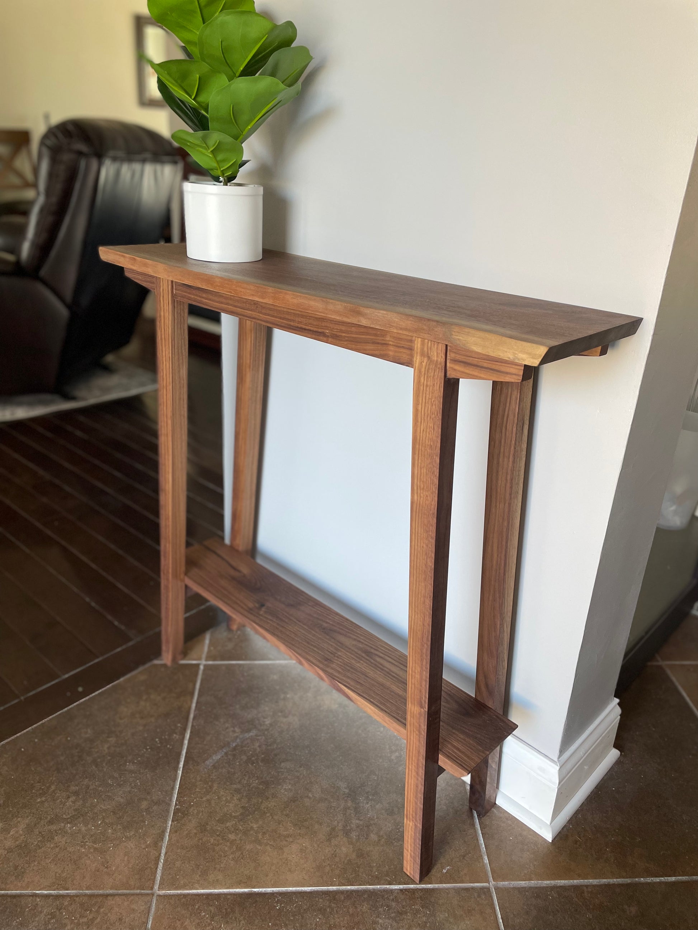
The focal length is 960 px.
**Question:** From the camera, how far is the point at (x=558, y=144)?
**Answer:** 1.23 m.

**Question:** Let me know the depth of the white ceramic planter.
**Answer:** 1.43 m.

**Question:** Report the point-to-point distance between the table leg at (x=426, y=592) and the wooden table top at (x=394, y=303).
**Answer:** 0.38 m.

**Question:** I want to know how far the table leg at (x=426, y=592) is from the camera.
**Answer:** 1.27 m.

**Question:** Not the pixel distance, the real one: how far is the white ceramic planter at (x=222, y=221) from the table's lower shelf at (x=340, y=651)?
**Answer:** 0.69 m.

**Question:** Compute the depth of the wooden table top in camera coordinates.
**Answer:** 1.20 m.

**Question:** Can you tell how far the table's lower shelf is from the camera?
**Answer:** 1.55 m.

**Question:** Distance, the point at (x=383, y=175) to the point at (x=636, y=403)?
**Answer:** 0.51 m.

